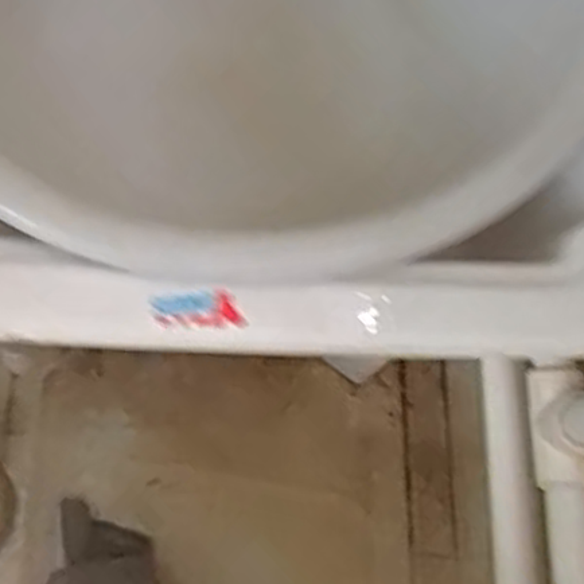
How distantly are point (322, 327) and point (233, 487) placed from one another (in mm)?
389

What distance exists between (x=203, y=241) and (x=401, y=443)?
0.42 metres

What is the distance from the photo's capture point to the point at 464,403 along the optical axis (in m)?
0.70

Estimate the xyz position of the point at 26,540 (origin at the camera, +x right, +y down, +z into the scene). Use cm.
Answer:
(-19.1, 17.4, 64.9)

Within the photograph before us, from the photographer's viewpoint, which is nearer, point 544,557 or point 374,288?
point 374,288

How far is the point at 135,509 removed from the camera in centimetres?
66.8

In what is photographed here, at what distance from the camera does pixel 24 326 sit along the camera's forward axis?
12.05 inches

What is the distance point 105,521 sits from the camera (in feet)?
2.16

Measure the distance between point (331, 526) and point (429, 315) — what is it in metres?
0.39

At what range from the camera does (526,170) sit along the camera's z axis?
0.39m

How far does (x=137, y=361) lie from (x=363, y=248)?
39.7 cm

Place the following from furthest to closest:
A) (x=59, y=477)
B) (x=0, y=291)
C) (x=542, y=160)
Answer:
(x=59, y=477), (x=542, y=160), (x=0, y=291)

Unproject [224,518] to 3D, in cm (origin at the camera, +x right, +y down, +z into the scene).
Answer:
(-5.2, 16.2, 67.7)

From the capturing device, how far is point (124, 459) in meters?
0.67

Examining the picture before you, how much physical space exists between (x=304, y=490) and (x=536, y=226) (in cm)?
37.3

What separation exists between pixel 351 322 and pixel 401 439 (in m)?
0.40

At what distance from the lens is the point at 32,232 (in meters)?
0.30

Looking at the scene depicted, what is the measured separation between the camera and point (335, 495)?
0.69 metres

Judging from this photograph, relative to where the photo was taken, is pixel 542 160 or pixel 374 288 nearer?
pixel 374 288

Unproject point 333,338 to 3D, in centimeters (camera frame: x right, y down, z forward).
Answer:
(1.4, 1.5, 32.1)

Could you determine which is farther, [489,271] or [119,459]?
[119,459]

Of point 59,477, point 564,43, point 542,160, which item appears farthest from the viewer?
point 59,477

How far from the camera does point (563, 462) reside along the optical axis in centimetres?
45.7
